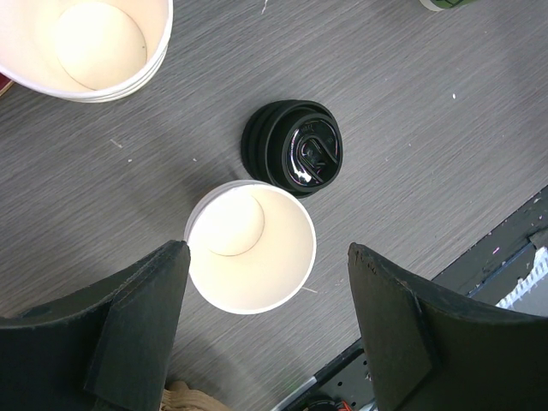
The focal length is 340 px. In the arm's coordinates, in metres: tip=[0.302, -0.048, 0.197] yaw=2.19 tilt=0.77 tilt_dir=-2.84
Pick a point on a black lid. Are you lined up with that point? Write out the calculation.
Black lid: at (292, 143)
Where the gripper would land if it went straight down: (218, 203)
Error right in the picture ≈ 0.059 m
Error up in the picture ≈ 0.050 m
Picture right, in the arm's axes = (cos(yaw), sin(yaw)) = (cos(2.19), sin(2.19)) = (-0.580, 0.814)
Picture up, in the arm's axes = (-sin(yaw), cos(yaw)) = (-0.814, -0.580)
Move = error right × picture right + error up × picture up = 0.059 × (-0.580, 0.814) + 0.050 × (-0.814, -0.580) = (-0.075, 0.019) m
New position = tip + move = (0.302, -0.048) + (-0.075, 0.019) = (0.227, -0.029) m
Distance to move = √((-0.075)² + 0.019²) = 0.077 m
Lined up (within 0.02 m)? 0.077 ≥ 0.02, so no
